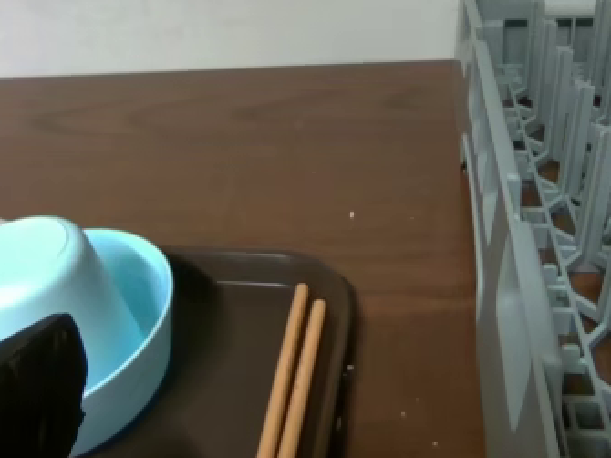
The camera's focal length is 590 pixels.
left-right and up-down from the gripper's centerline to the light-blue bowl at pixel (117, 396) = left by 4 inches and down by 5 inches
the cup at pixel (24, 276) lateral offset from the fingertips = left by 5 inches
